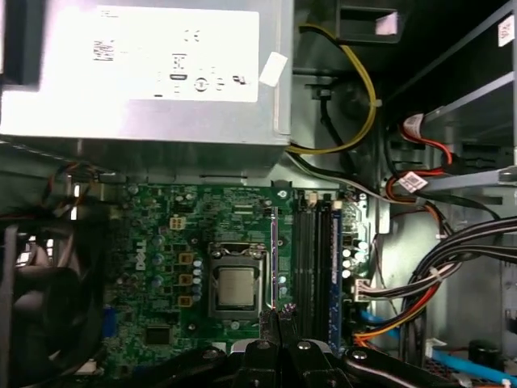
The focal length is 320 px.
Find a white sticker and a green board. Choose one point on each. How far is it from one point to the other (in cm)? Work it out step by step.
White sticker: pixel (153, 52), depth ≈ 14.4 cm
Green board: pixel (158, 299), depth ≈ 27.8 cm
Gap across the image ≈ 15.9 cm
Depth gap = 27.8 − 14.4 = 13.4 cm
Straight-line distance = √(gap across the image² + depth gap²) = √(15.9² + 13.4²) = 20.8 cm
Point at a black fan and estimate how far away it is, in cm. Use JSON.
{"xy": [56, 288], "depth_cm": 17.3}
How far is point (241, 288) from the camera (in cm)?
27.6
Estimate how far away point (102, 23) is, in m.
0.143
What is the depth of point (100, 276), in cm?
22.7
